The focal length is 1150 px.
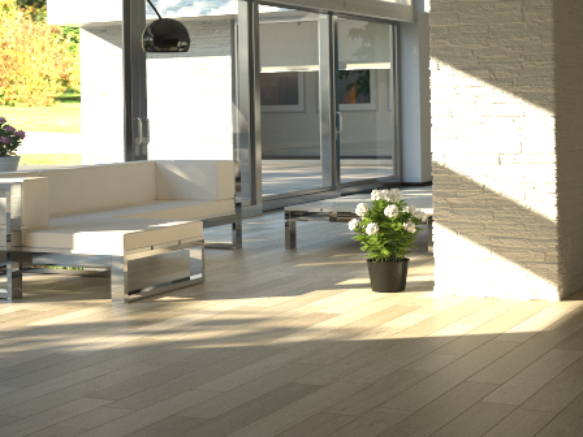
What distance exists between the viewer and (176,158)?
10055 millimetres

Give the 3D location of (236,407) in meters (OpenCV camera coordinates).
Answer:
(-0.18, 0.64, 4.07)

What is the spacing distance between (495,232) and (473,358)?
4.90ft

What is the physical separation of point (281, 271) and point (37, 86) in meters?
2.47

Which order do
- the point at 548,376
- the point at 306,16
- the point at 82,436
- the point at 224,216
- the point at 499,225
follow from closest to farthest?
the point at 82,436
the point at 548,376
the point at 499,225
the point at 224,216
the point at 306,16

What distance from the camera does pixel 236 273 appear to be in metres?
7.30

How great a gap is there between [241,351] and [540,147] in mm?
1976

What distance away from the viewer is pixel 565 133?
19.7 ft

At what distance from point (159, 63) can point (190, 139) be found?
0.80 meters

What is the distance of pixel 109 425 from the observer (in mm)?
3909

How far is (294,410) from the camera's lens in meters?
4.00

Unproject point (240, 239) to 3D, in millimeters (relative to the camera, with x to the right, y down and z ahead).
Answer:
(-373, 152, 8624)

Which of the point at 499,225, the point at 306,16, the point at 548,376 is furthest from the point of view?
the point at 306,16

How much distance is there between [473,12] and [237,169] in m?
2.98

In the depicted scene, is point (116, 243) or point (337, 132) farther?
point (337, 132)

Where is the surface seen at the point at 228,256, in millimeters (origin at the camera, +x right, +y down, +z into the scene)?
(-432, 259, 8140)

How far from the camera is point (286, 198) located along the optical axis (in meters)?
11.9

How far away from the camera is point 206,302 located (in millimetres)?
6266

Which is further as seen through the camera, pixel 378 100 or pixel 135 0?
pixel 378 100

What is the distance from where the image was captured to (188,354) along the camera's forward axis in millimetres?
4970

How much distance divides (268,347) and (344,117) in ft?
27.7

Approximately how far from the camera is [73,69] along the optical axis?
29.0 feet
